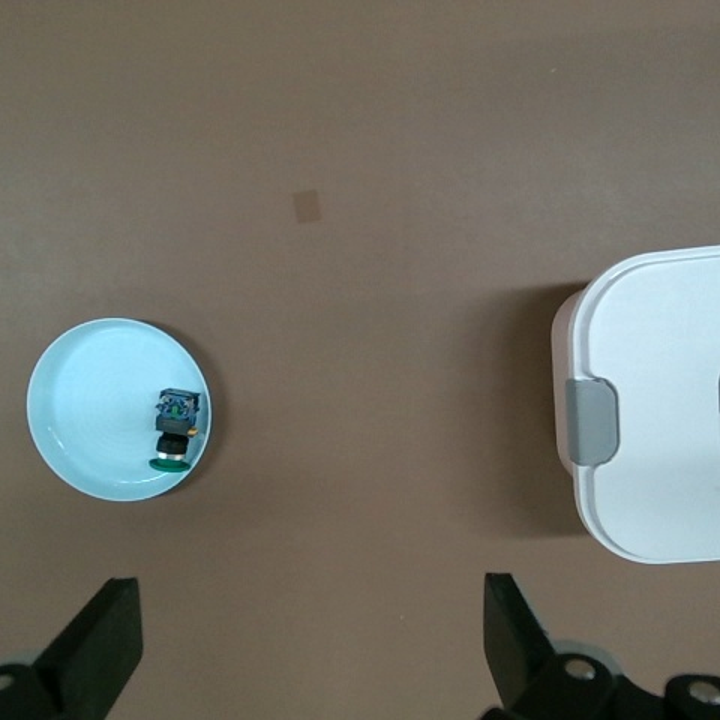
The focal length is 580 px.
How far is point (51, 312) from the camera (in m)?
0.581
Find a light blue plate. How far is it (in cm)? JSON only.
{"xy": [99, 378], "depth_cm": 58.7}
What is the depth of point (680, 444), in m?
0.426
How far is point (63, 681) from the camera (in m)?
0.112
